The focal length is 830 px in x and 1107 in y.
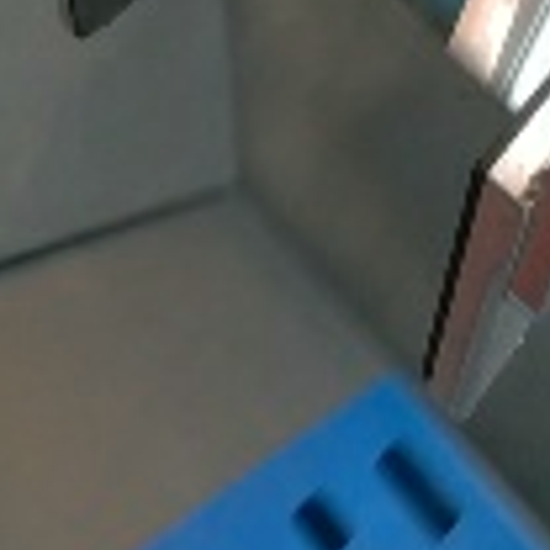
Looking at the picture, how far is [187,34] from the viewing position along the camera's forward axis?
1.900 ft

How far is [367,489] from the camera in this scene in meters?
0.393

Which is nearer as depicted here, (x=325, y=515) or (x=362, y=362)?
(x=325, y=515)

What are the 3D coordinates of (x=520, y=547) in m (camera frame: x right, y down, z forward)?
(0.123, 0.103, 0.418)

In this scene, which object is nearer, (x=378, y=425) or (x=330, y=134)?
(x=378, y=425)

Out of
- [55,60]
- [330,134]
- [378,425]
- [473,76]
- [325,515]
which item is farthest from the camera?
[330,134]

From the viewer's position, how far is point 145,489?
400 mm

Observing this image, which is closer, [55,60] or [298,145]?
[55,60]

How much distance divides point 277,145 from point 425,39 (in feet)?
0.382

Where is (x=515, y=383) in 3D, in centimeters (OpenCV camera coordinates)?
(15.0, 5.1, 52.3)

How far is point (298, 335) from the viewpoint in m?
0.534

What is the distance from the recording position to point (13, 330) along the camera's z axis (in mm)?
424

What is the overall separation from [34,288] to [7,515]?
0.122 metres

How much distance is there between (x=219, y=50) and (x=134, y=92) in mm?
94

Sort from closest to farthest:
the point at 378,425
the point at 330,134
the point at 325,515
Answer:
1. the point at 325,515
2. the point at 378,425
3. the point at 330,134

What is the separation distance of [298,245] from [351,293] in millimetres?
47

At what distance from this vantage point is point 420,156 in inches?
21.60

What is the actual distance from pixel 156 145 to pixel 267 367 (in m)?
0.137

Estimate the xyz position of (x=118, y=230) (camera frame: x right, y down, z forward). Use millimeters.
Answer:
(-98, -21, 517)

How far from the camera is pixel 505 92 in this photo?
526 mm

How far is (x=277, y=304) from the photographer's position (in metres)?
0.545

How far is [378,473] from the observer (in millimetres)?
405

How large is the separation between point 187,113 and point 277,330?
0.134m
